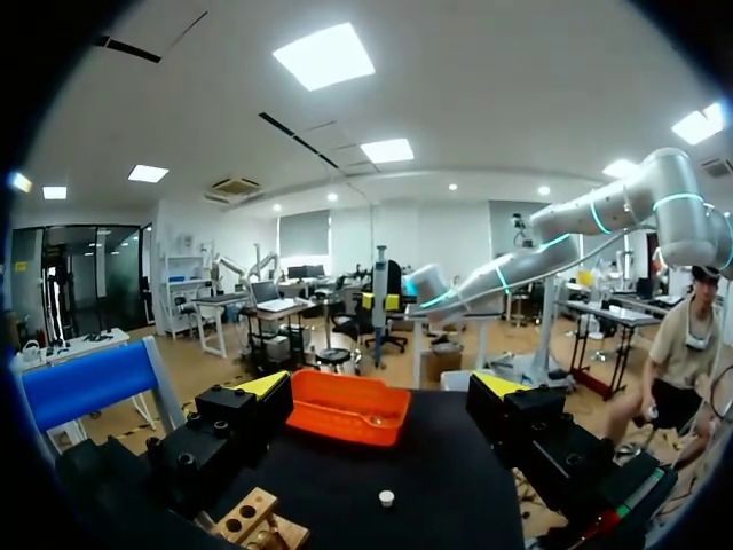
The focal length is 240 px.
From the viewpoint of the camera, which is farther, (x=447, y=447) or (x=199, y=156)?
(x=199, y=156)

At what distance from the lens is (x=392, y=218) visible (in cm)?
529.1

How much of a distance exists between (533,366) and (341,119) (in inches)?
123.64

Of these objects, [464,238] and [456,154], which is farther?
[464,238]

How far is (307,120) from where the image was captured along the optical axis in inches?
77.94

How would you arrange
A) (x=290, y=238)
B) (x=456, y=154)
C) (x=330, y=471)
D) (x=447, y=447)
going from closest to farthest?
(x=330, y=471), (x=447, y=447), (x=456, y=154), (x=290, y=238)

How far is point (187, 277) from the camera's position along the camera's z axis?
11.994ft

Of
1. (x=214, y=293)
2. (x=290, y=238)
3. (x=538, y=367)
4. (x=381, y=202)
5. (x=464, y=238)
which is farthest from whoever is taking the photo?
(x=290, y=238)

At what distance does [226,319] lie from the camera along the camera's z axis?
437.5 cm

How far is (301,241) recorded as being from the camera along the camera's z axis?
5962mm

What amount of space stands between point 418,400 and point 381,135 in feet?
9.064

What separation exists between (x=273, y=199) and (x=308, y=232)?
1.644m

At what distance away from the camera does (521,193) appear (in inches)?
156.50

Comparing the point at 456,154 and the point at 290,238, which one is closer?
the point at 456,154

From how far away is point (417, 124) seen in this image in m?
2.163

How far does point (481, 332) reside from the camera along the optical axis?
171.3 cm

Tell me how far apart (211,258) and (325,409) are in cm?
507.6

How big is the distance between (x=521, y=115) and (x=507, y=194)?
2817 millimetres

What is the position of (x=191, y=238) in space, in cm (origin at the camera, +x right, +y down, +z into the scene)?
(-351.5, -89.5, 353.6)

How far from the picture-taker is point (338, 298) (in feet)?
8.831

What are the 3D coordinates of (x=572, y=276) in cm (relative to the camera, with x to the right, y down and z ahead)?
(421.7, -20.9, 406.5)

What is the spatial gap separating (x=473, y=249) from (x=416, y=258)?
127.6 centimetres

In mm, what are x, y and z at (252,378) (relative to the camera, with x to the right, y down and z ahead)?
(-1298, 955, 2145)
